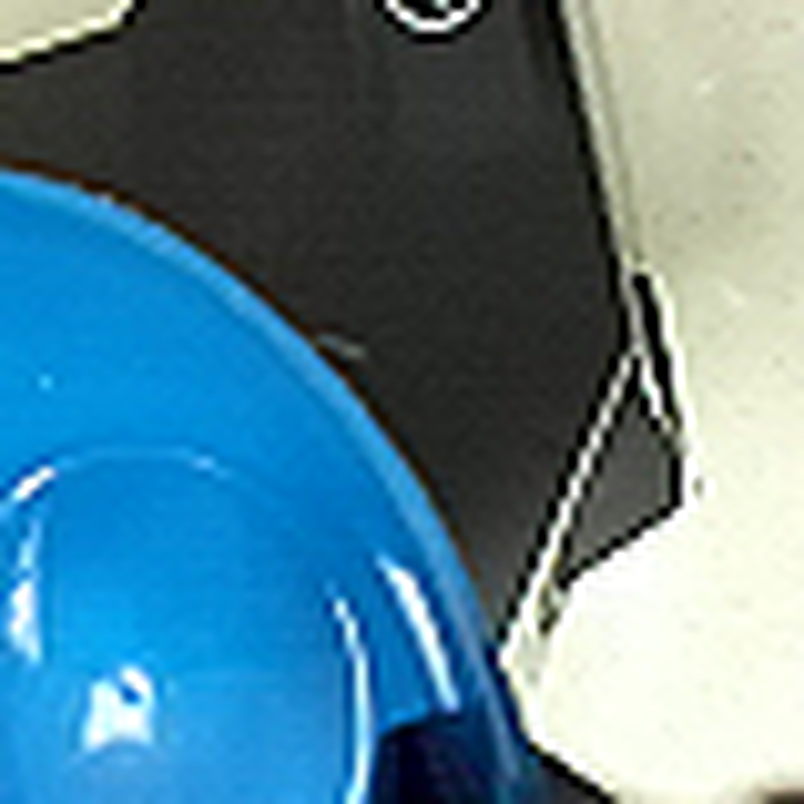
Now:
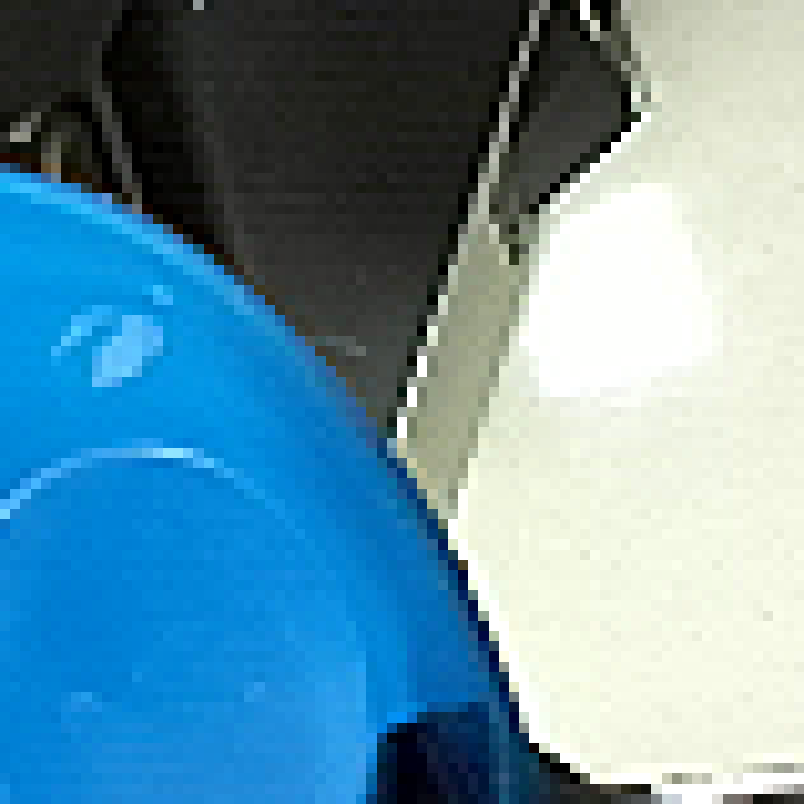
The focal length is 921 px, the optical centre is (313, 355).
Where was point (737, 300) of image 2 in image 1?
[759, 680]
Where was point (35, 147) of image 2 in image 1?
hidden
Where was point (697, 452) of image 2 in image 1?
out of view
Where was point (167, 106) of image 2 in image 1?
hidden
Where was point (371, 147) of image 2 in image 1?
hidden
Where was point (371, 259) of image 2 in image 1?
hidden
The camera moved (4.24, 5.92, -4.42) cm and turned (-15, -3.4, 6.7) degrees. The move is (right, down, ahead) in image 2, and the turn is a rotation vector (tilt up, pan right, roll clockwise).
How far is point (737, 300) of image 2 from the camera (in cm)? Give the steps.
In image 1: (759, 680)
Lens distortion: small
Without the rotation = (759, 680) rotated by (15, 3.4, -6.7) degrees = (826, 377)
Shift in x = 826 - 737 = 89 px
Pixels from centre = 826 - 313 = 513 px
Depth = (focal length × move right - pixels from centre × move ahead) / shift = (921 × 4.24 - 513 × (-4.42)) / 89 = (3905.04 - (-2267.46)) / 89 = 6172.5 / 89 = 69.4 cm
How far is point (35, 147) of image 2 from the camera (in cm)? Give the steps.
In image 1: hidden, so can't triangulate
Estimated depth ≈ 43.4 cm
